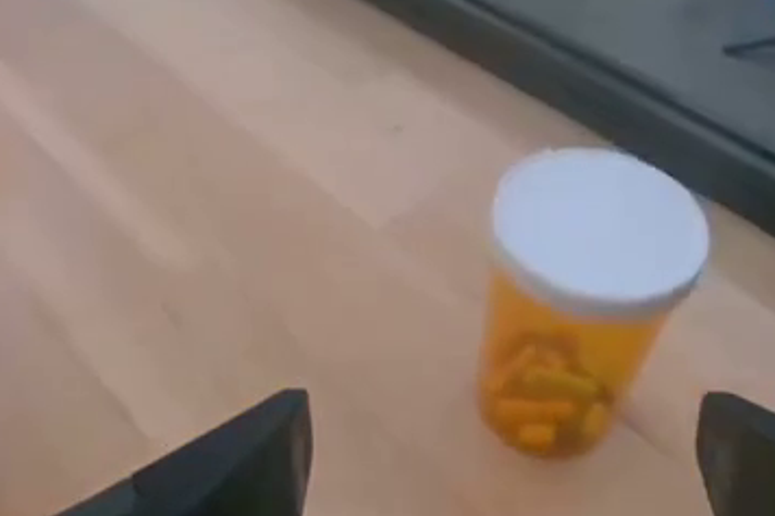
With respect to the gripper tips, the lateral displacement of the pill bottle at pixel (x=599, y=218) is 0.021 m to the right.
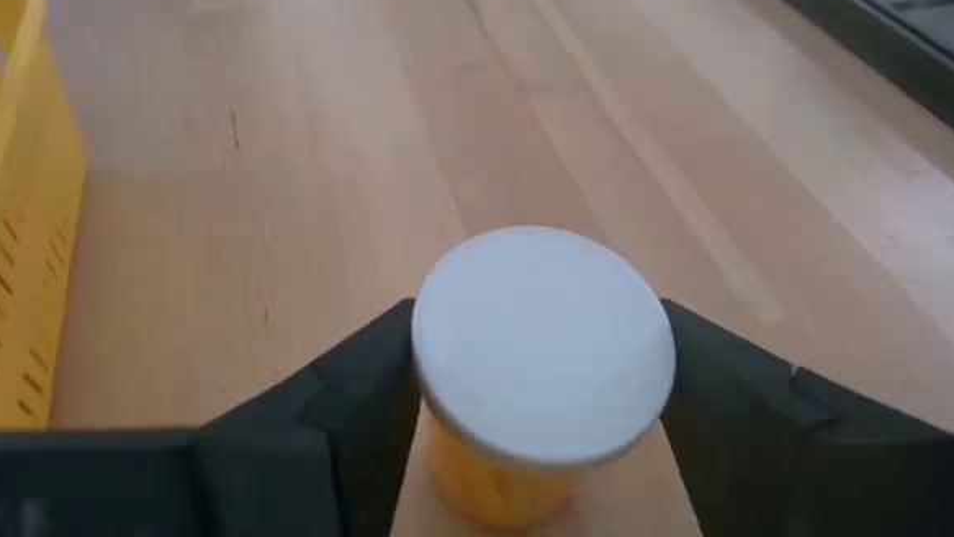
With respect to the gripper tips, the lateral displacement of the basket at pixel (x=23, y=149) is 0.123 m to the left.
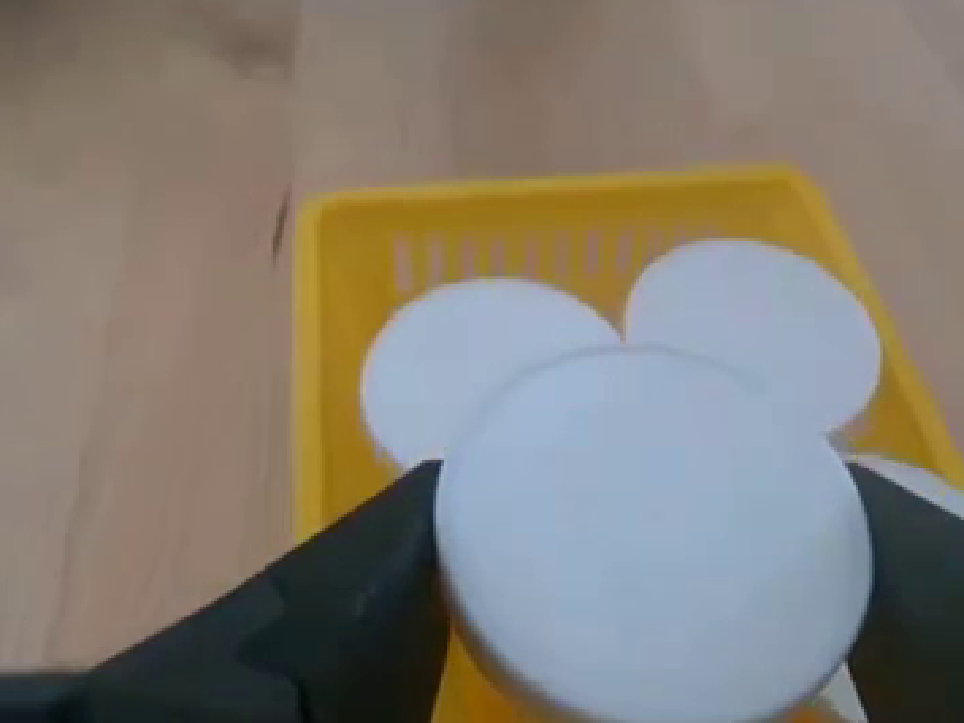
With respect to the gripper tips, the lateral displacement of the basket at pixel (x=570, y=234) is 0.007 m to the left.
